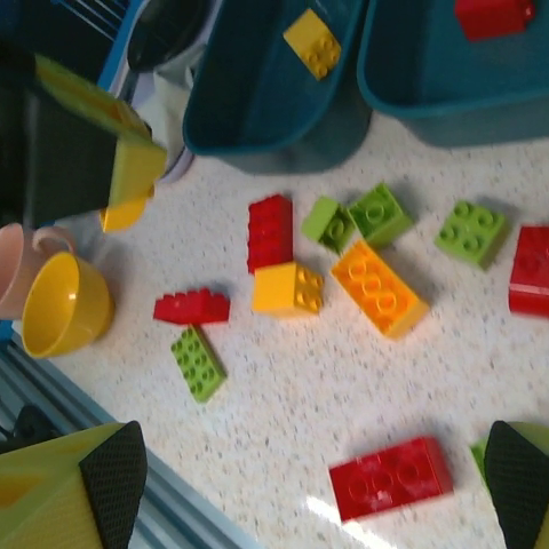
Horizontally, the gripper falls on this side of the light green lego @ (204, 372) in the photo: right
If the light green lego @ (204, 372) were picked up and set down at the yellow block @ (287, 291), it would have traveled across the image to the right.
